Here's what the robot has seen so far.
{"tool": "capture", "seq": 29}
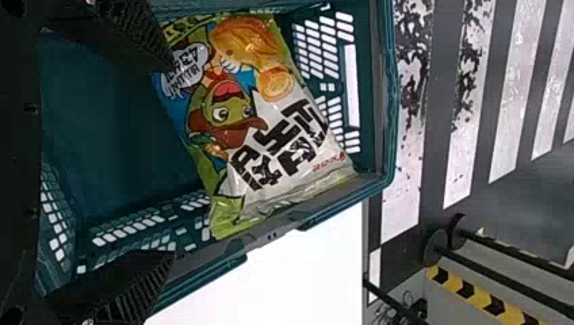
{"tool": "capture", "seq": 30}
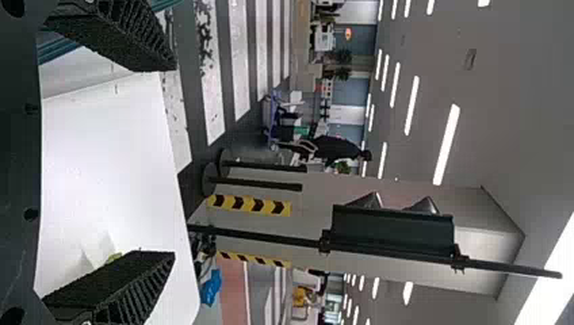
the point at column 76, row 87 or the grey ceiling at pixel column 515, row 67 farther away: the grey ceiling at pixel column 515, row 67
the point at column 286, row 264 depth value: 290 cm
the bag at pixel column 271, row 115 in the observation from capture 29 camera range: 28 cm
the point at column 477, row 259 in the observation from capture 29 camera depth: 256 cm
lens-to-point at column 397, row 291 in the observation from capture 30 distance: 580 cm
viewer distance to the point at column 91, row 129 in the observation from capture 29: 29 cm
